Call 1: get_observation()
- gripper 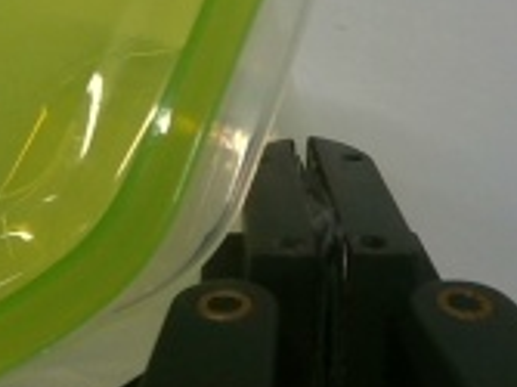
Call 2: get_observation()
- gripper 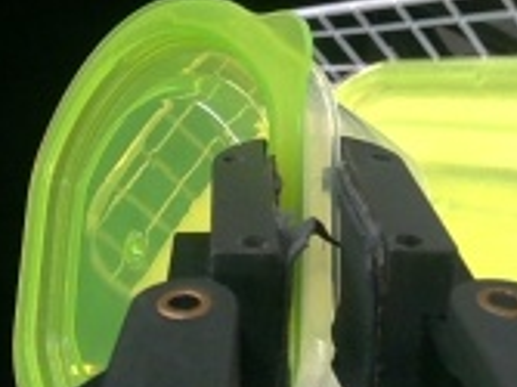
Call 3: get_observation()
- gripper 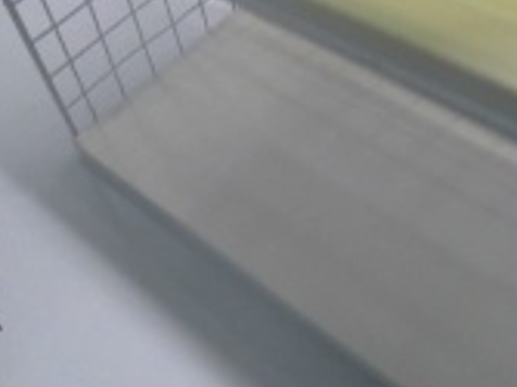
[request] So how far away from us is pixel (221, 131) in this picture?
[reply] The depth is 39.1 centimetres.
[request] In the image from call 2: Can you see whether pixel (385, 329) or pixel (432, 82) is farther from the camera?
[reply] Pixel (432, 82) is farther.
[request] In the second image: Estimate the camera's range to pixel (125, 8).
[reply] Maybe 122.8 centimetres.
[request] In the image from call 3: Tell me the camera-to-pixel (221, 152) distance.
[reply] Roughly 38.2 centimetres from the viewpoint.
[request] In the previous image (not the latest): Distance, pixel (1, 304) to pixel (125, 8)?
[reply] I get 57.9 centimetres.
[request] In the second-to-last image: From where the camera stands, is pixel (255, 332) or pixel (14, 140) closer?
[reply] It's pixel (255, 332).
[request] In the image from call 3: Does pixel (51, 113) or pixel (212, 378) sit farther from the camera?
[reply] Farther: pixel (51, 113)
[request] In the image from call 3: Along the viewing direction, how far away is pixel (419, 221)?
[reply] Around 33.6 centimetres.
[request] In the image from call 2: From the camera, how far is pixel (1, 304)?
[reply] Depth: 117.1 centimetres.
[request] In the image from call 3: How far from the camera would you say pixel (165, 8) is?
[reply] Depth: 47.9 centimetres.
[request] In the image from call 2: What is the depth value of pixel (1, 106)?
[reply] 112.7 centimetres or so.
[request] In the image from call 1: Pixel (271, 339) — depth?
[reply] Roughly 6.8 centimetres.
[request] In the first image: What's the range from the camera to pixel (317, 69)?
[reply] Depth: 15.1 centimetres.
